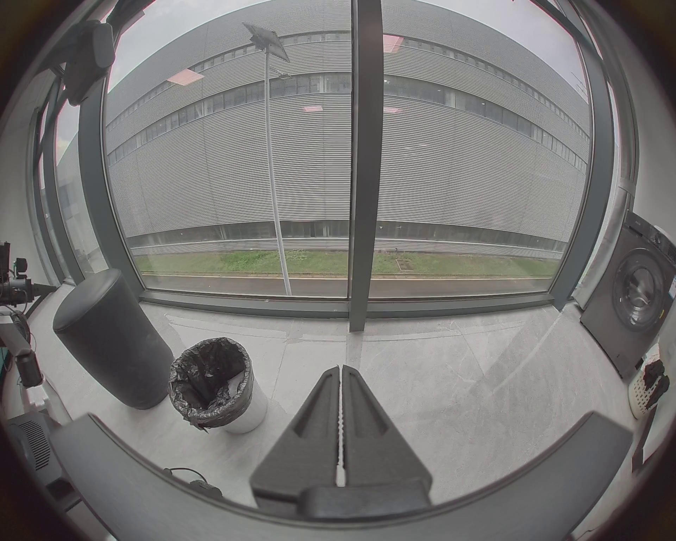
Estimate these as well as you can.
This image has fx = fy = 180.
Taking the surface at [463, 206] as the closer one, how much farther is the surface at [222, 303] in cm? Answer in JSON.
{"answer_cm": 22.0}

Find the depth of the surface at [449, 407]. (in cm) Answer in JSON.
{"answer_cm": 47.8}

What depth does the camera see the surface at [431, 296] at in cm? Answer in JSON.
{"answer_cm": 89.6}

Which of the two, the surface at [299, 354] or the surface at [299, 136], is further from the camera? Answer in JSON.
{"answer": "surface at [299, 354]"}

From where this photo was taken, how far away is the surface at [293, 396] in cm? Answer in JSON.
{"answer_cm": 54.2}

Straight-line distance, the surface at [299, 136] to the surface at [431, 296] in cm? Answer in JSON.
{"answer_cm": 94.0}

